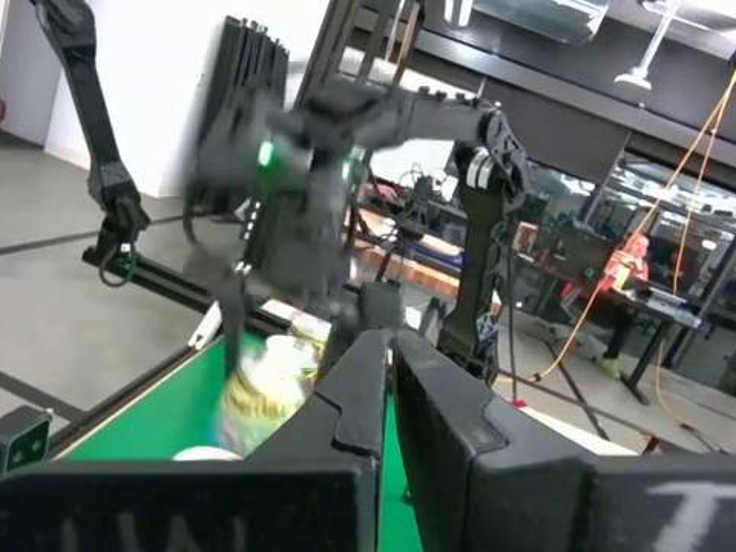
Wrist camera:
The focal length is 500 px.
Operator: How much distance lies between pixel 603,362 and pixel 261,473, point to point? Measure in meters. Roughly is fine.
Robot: about 4.9 m
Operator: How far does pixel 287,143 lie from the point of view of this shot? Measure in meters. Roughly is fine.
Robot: about 0.4 m
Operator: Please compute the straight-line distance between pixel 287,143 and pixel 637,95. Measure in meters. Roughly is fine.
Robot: about 4.4 m
